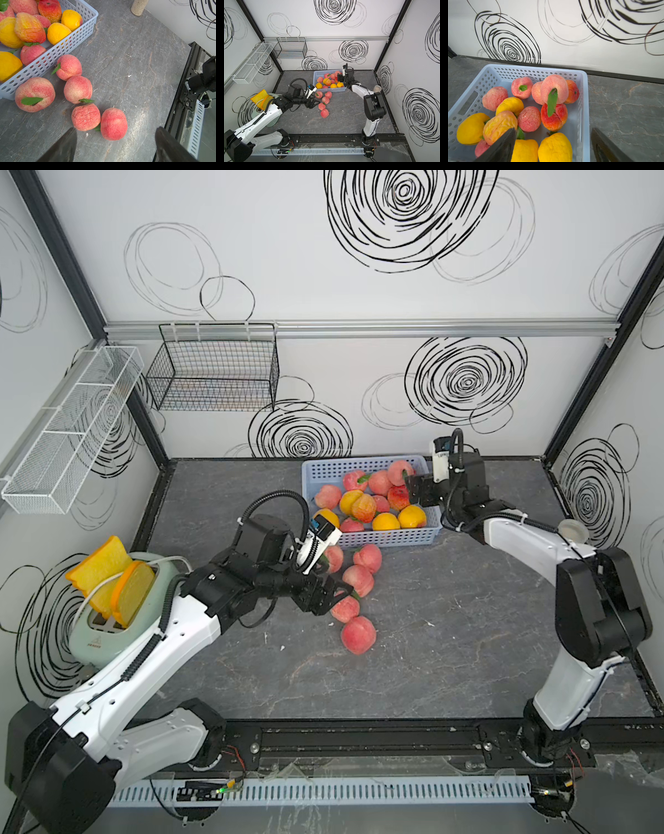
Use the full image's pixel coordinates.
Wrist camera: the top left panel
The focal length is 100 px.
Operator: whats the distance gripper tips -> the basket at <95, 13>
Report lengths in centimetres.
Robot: 35.1 cm
